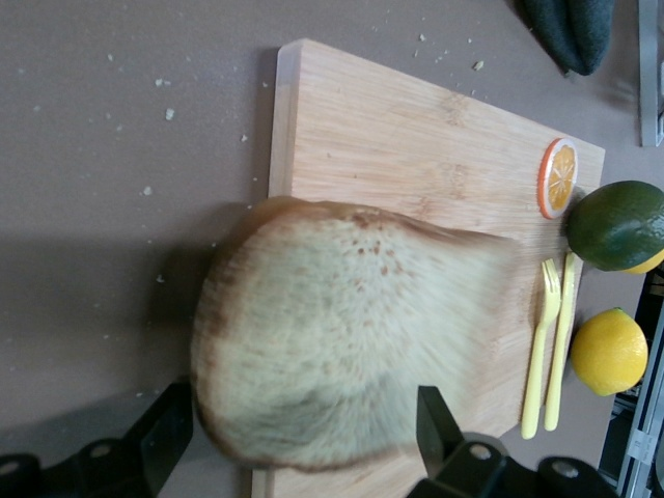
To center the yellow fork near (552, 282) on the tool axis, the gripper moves 0.178 m right and 0.019 m up.
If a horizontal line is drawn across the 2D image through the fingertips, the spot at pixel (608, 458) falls below it.
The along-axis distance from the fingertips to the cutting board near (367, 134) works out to 0.021 m.
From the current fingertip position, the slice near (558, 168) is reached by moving 0.174 m right, 0.104 m up and 0.135 m forward.
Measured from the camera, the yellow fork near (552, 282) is 0.305 m away.
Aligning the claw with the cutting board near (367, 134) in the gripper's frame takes 0.025 m right and 0.108 m up.
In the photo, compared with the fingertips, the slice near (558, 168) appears higher.
